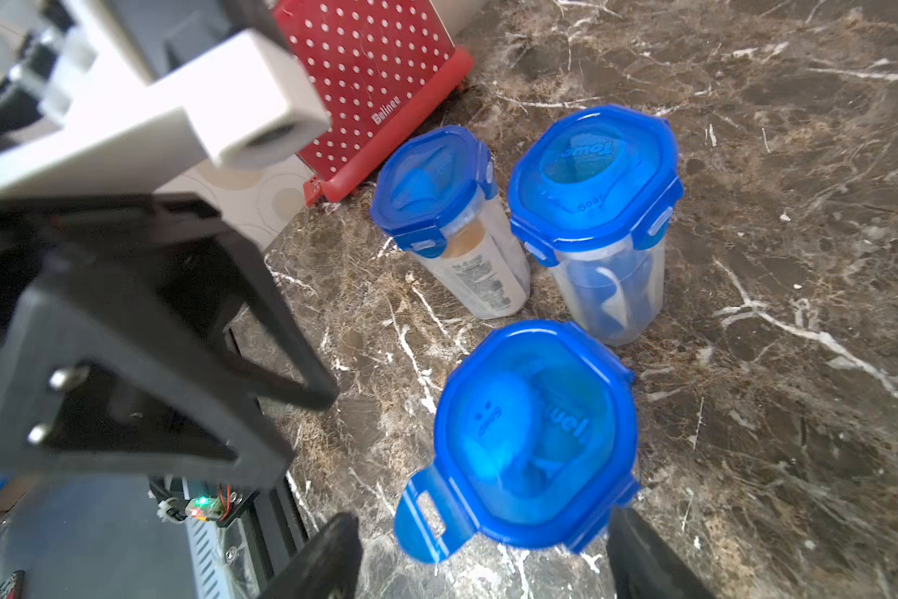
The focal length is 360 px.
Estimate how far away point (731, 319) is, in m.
0.27
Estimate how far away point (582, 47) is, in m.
0.46
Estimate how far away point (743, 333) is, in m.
0.26
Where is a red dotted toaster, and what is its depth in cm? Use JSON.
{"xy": [370, 73], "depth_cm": 45.7}
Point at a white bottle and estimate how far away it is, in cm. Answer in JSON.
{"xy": [480, 275], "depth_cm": 28.5}
